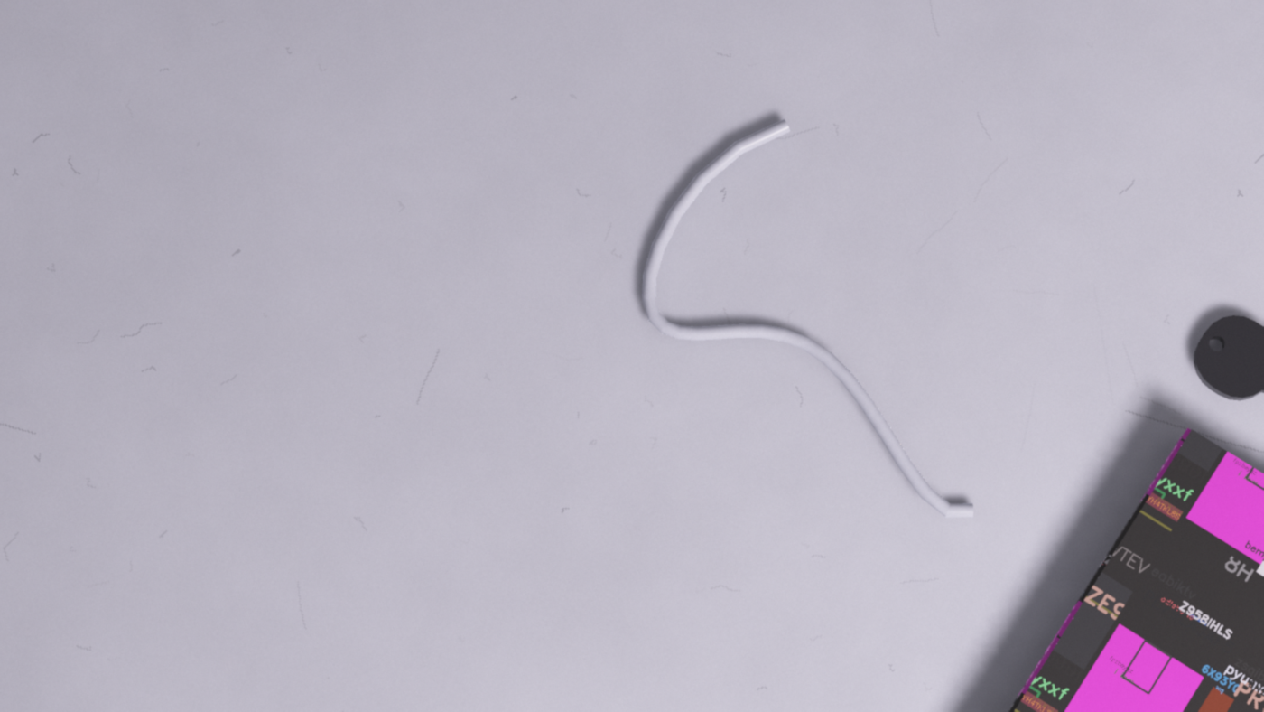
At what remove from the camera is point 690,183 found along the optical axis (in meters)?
0.863

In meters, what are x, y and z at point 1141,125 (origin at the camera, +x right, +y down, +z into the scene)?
(0.133, -0.060, 0.867)

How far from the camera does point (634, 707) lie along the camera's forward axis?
2.747ft

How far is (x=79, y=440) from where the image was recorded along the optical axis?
854 mm

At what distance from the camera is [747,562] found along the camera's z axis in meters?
0.844

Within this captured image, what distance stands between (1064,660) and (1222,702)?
4.0 cm

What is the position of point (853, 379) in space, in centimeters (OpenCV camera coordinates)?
(5.7, 0.6, 85.0)

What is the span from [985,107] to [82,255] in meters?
0.239

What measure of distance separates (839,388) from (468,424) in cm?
9.6

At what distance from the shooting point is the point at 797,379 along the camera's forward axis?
85.4 centimetres

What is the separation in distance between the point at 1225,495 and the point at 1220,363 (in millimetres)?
38

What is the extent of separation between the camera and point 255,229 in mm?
865

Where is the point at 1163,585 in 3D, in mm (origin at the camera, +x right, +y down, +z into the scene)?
(132, 57, 827)

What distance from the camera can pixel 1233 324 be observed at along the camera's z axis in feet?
2.792

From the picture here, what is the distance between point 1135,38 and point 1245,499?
5.03 inches

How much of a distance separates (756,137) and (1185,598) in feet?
0.532

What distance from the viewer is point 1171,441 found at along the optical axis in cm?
84.9

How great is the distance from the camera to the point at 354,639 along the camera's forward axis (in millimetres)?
842
